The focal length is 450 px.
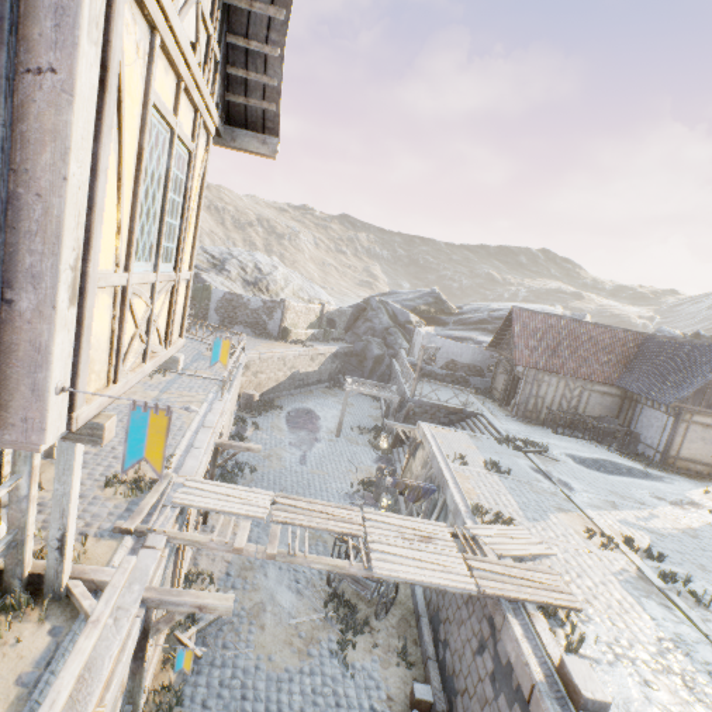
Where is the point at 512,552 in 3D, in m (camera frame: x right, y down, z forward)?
(3.51, 4.48, 10.36)

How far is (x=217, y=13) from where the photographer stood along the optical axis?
4955 mm

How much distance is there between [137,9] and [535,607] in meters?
10.3

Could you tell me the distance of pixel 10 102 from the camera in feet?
7.61

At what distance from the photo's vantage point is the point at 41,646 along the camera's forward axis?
5497 mm

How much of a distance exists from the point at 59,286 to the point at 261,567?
12.5m

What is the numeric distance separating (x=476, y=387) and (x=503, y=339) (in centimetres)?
369

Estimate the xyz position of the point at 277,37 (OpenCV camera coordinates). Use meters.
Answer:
(-0.99, -3.91, 5.61)

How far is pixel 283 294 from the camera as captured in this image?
1697 inches

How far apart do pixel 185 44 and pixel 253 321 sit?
31.7m

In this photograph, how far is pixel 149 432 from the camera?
2886mm

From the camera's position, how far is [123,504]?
29.5 feet

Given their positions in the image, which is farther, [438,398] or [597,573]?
[438,398]

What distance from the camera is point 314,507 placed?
33.6 ft

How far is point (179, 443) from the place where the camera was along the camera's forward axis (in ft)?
40.9

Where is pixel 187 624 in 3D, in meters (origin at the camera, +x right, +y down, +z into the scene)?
(-4.06, 6.45, 10.35)

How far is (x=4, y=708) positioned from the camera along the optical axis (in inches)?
184

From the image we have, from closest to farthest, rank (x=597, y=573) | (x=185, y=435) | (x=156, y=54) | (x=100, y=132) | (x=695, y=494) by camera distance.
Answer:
(x=100, y=132) < (x=156, y=54) < (x=597, y=573) < (x=185, y=435) < (x=695, y=494)

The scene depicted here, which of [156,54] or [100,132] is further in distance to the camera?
[156,54]

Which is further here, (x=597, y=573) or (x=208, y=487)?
(x=597, y=573)

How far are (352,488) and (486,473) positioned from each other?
6.33 m

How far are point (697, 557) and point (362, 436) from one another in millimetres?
16673

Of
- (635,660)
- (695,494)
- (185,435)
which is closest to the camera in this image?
(635,660)
